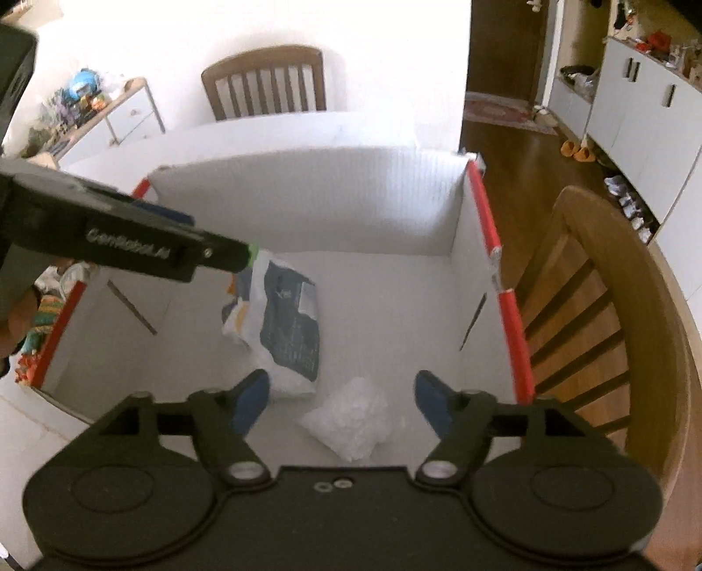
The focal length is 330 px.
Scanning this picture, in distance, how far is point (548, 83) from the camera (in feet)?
6.111

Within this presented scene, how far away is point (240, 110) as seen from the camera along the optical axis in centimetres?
106.9

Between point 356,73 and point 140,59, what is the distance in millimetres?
905

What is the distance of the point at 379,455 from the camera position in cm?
20.1

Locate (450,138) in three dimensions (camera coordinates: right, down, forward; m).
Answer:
(0.440, -0.668, 1.184)

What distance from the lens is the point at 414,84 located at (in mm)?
1007

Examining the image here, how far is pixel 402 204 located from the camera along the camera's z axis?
255 mm

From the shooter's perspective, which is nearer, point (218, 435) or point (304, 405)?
point (218, 435)

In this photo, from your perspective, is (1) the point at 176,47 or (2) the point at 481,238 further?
(1) the point at 176,47

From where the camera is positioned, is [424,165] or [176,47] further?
[176,47]

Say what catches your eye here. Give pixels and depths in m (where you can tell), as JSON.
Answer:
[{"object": "crumpled clear plastic wrap", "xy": [351, 417]}, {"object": "box", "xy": [303, 211], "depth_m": 0.271}, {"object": "packet", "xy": [285, 325], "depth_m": 0.219}]

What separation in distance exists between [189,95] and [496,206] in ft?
4.914

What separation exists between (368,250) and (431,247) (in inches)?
2.28

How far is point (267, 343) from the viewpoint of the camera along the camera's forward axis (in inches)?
7.81

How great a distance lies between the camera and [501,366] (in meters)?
0.142

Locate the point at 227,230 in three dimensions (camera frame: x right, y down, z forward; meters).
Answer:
(-0.111, -0.066, 0.294)

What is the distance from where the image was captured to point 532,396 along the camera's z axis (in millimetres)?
113

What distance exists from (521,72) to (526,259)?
2005 millimetres
